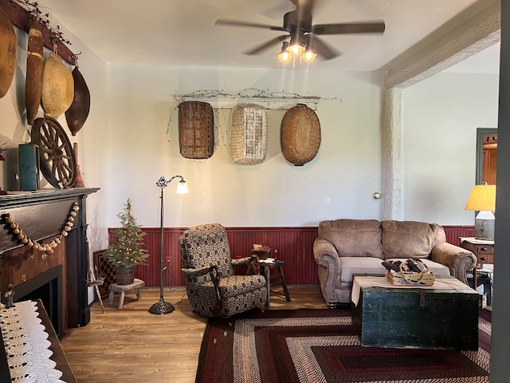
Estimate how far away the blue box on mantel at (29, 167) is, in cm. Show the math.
Edge pixels: (27, 143), (28, 191)
Actual size ~ 33.4 cm
Apparent size = sqrt((28 - 27)**2 + (191 - 143)**2) = 48 px
Focal length ~ 360 px
Depth = focal length * actual size / apparent size = 360 * 33.4 / 48 = 250.5 cm
